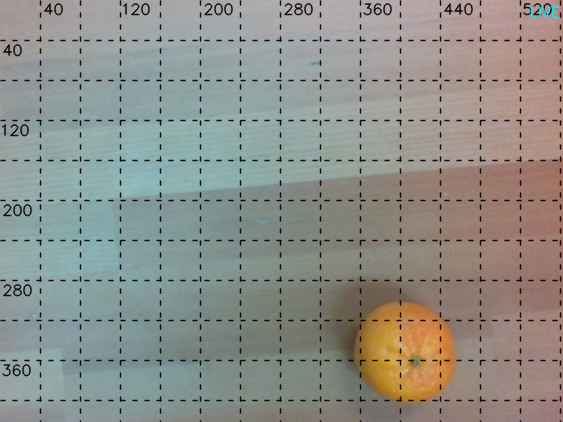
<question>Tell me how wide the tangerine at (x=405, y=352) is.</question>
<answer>48 millimetres.</answer>
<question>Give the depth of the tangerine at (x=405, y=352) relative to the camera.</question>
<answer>359 millimetres.</answer>
